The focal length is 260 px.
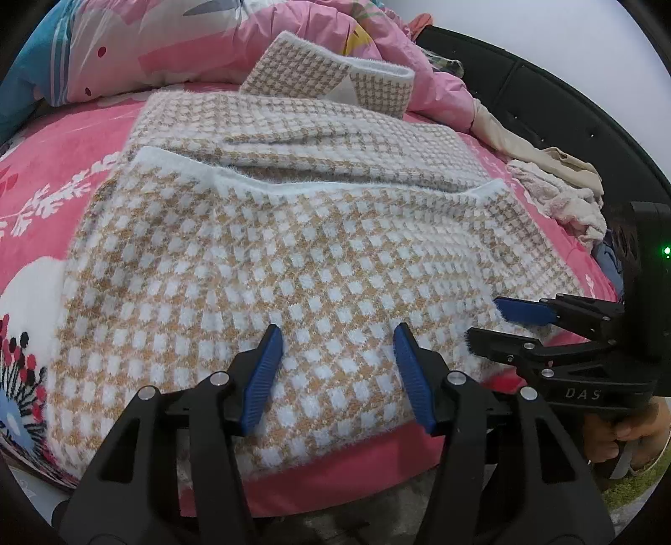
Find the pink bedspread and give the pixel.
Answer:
(55, 168)

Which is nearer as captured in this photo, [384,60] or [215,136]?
[215,136]

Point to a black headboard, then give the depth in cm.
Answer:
(524,97), 66.1 cm

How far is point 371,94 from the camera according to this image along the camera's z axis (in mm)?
302

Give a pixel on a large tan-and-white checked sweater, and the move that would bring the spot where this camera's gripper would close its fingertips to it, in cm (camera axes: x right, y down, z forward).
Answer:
(294, 252), offset (-2.5, -4.4, 1.4)

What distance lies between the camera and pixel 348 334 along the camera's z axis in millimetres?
125

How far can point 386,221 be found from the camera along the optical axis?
17.0 cm

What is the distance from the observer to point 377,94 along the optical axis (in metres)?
0.303

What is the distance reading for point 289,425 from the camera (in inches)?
3.59

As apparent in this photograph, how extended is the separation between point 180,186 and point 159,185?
14 mm

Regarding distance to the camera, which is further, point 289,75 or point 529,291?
point 289,75

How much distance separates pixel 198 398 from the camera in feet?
0.213

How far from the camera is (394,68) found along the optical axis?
28.6 cm

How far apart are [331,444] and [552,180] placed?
27.86 inches

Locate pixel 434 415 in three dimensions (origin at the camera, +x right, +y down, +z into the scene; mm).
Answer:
(29, 44, 66)

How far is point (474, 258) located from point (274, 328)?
0.546 ft

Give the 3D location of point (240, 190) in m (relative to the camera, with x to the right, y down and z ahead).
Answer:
(-0.062, -0.050, 0.152)

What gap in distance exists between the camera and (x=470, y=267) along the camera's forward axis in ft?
0.601

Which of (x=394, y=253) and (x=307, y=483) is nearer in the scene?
(x=307, y=483)

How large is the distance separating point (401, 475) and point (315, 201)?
0.569 ft
